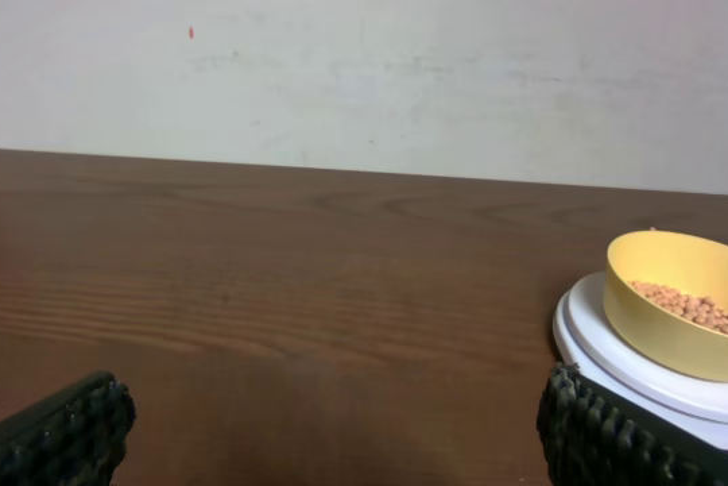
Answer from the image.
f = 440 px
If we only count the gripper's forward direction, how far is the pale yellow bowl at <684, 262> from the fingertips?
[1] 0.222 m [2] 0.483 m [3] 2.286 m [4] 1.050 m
1
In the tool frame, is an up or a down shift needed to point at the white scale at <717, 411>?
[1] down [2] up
1
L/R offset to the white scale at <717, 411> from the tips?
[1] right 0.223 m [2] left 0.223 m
1
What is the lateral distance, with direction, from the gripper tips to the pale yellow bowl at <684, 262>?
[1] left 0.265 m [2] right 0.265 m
2
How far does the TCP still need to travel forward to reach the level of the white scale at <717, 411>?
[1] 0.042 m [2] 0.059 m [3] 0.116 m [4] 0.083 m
3
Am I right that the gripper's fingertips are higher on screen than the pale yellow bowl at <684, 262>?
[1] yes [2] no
2
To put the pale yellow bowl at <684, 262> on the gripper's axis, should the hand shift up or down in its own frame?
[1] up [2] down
2
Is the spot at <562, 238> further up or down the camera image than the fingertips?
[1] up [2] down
1
